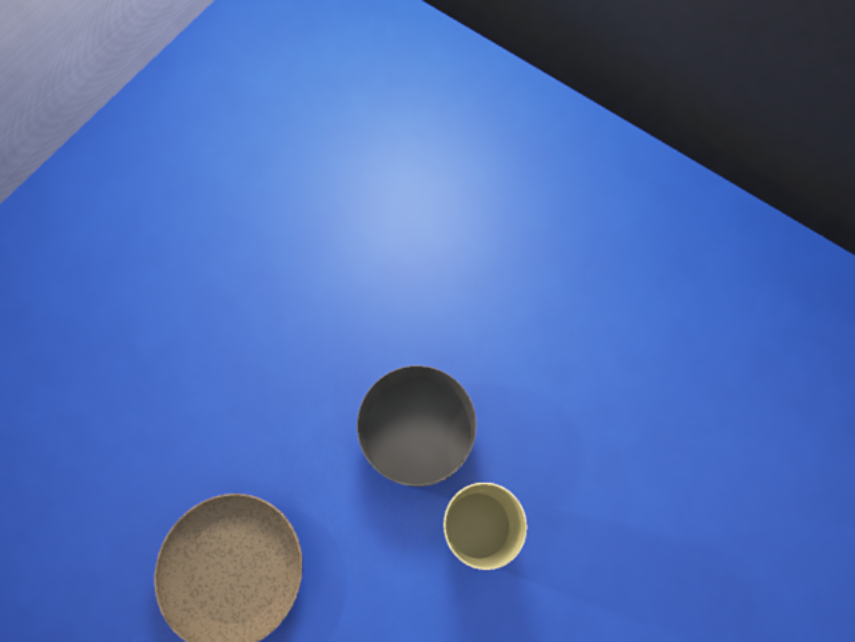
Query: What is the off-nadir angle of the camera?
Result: 18°.
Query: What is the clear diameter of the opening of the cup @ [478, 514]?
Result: 67 millimeters.
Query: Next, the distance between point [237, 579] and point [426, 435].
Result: 228 millimeters.
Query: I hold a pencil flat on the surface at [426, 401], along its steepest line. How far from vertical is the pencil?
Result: 90°.
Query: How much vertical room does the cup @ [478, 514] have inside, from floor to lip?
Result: 90 millimeters.
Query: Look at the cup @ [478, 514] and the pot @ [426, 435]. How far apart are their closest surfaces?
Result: 18 millimeters.
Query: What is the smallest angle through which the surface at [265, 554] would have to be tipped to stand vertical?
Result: 90°.
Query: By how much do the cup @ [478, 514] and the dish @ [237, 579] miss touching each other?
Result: 137 millimeters.
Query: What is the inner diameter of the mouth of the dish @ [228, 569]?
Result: 134 millimeters.
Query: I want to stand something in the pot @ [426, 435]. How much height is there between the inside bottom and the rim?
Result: 49 millimeters.
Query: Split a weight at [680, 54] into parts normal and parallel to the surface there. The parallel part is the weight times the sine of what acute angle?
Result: 90°.
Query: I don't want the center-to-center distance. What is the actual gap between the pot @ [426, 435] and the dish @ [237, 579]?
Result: 94 millimeters.
